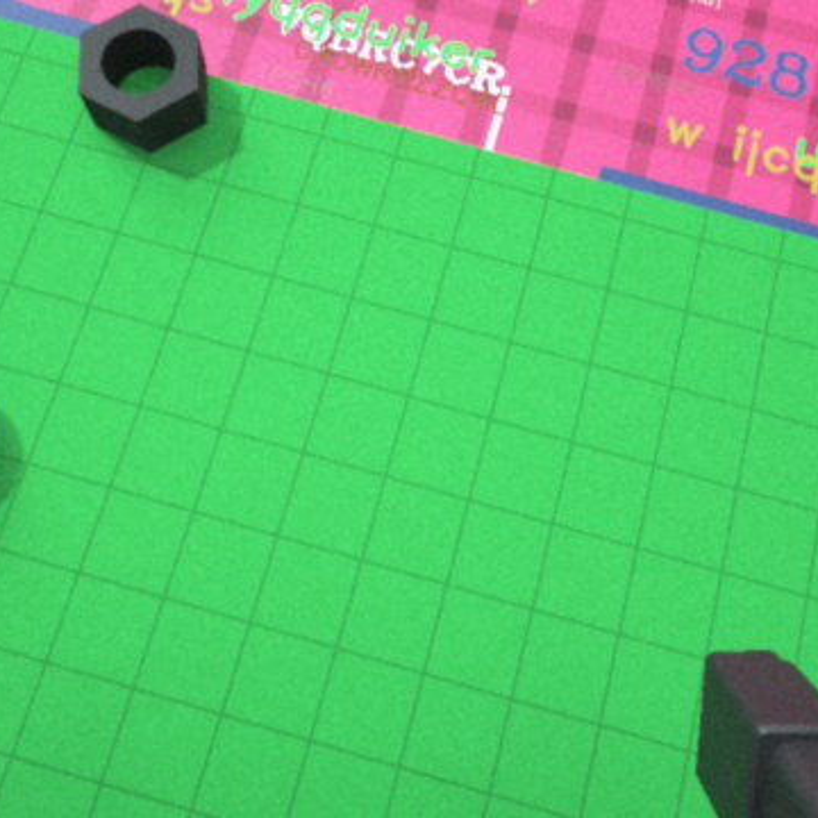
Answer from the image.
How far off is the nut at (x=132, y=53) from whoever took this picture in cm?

20.0 centimeters

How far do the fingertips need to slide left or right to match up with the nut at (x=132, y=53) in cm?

5.2 centimeters to the left

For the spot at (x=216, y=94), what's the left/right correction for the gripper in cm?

3.4 centimeters to the left

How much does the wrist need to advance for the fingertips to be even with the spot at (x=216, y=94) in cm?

12.3 centimeters

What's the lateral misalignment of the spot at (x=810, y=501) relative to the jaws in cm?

9.7 centimeters to the right

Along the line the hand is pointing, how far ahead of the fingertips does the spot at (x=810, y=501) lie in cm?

8.3 centimeters

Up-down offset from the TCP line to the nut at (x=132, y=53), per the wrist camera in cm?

9.1 centimeters up

